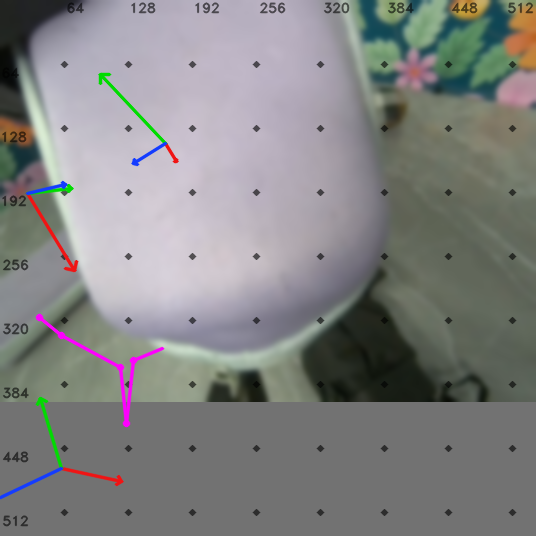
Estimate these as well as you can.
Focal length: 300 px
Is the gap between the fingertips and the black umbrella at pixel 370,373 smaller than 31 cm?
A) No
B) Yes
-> B
